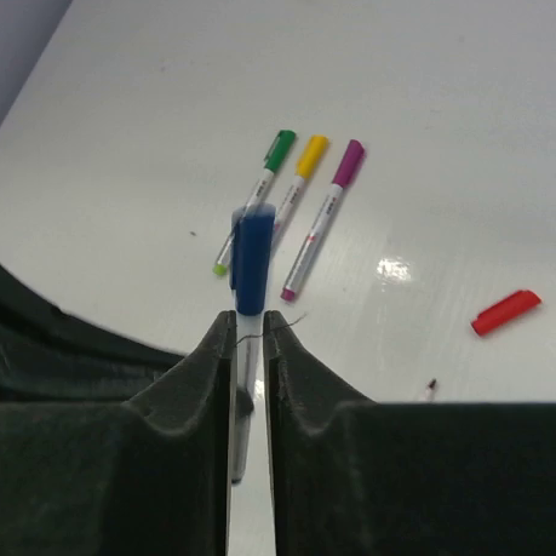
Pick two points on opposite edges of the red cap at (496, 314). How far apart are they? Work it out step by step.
Physical size ≈ 4.1 cm
Opposite edges: (474, 327), (533, 294)
Size in pixels = √((533 − 474)² + (327 − 294)²) = 68 px
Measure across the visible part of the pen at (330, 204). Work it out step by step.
Physical size ≈ 13.9 cm
Opposite edges: (287, 299), (359, 142)
Size in pixels = √((359 − 287)² + (299 − 142)²) = 173 px
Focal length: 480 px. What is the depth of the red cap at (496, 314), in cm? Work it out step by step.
Distance from the camera = focal length × physical size / size in pixels = 480 × 4.1 / 68 = 28.9 cm
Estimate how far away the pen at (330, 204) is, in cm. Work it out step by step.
Distance from the camera = focal length × physical size / size in pixels = 480 × 13.9 / 173 = 38.6 cm
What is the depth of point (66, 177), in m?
0.526
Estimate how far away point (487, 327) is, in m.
0.297
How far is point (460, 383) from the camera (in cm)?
29.8
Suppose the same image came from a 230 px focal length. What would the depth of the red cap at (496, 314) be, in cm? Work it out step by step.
Distance from the camera = focal length × physical size / size in pixels = 230 × 4.1 / 68 = 13.9 cm
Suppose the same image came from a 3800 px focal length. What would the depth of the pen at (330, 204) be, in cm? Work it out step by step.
Distance from the camera = focal length × physical size / size in pixels = 3800 × 13.9 / 173 = 305.3 cm
